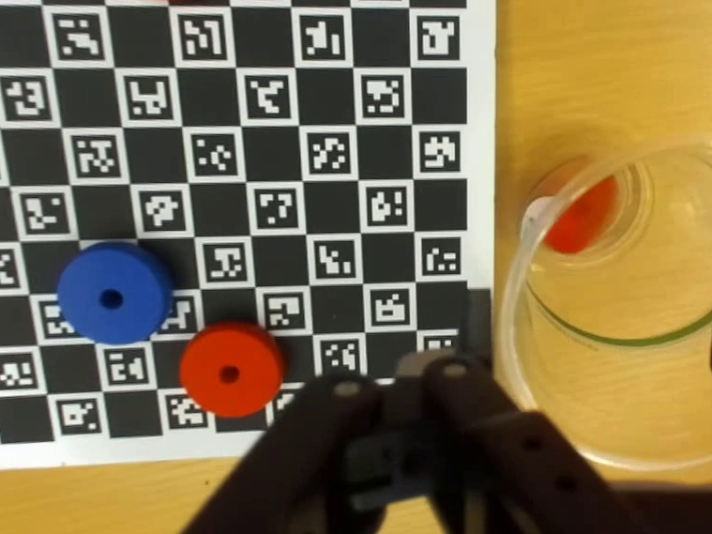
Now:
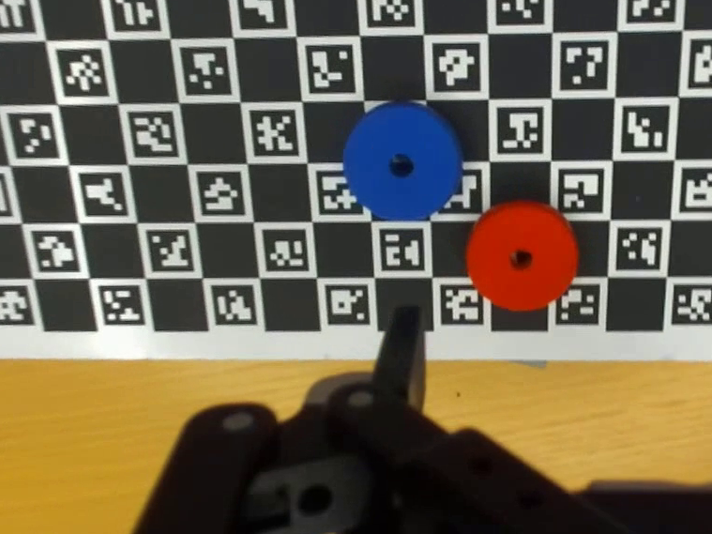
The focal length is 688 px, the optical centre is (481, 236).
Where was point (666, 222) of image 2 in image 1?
[361, 335]
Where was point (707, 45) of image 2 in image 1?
[380, 191]
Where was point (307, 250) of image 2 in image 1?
[35, 370]
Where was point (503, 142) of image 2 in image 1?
[211, 272]
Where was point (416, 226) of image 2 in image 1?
[137, 346]
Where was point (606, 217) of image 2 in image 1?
[309, 332]
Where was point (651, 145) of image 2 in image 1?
[341, 272]
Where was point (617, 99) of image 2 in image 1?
[308, 235]
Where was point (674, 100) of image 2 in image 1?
[356, 236]
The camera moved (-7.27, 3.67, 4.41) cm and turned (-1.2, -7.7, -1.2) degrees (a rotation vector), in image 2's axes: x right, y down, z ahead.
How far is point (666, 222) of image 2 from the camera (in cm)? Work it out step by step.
Match in image 1: (361, 335)
Lens distortion: small
Corrected for the turn = (361, 335) rotated by (1.2, 7.7, 1.2) degrees = (453, 317)
Parallax in x = 453 − 666 = -213 px
Pixels from centre = 453 − 481 = -28 px
Depth = (focal length × move right − pixels from centre × move ahead) / parallax = (688 × (-7.27) − (-28) × 4.41) / (-213) = (-5001.76 − (-123.48)) / (-213) = -4878.28 / (-213) = 22.9 cm
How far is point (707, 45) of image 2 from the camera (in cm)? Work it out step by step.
Match in image 1: (380, 191)
Lens distortion: small
Corrected for the turn = (380, 191) rotated by (1.2, 7.7, 1.2) degrees = (474, 176)
Parallax in x = 474 − 707 = -233 px
Pixels from centre = 474 − 481 = -7 px
Depth = (focal length × move right − pixels from centre × move ahead) / parallax = (688 × (-7.27) − (-7) × 4.41) / (-233) = (-5001.76 − (-30.87)) / (-233) = -4970.89 / (-233) = 21.3 cm
